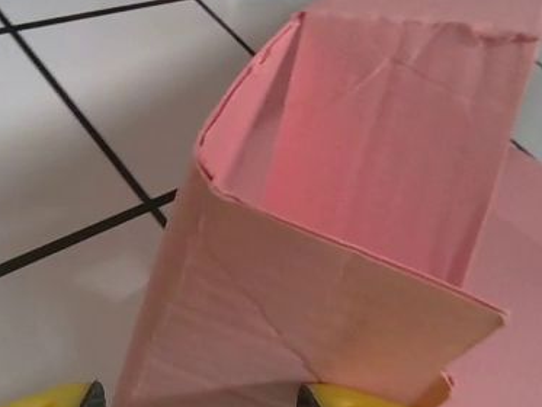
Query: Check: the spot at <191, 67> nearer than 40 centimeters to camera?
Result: yes
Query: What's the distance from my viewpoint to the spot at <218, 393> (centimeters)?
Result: 9.5 centimeters
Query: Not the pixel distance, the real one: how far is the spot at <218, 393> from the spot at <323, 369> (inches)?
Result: 0.8 inches
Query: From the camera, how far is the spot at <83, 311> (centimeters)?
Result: 16.0 centimeters
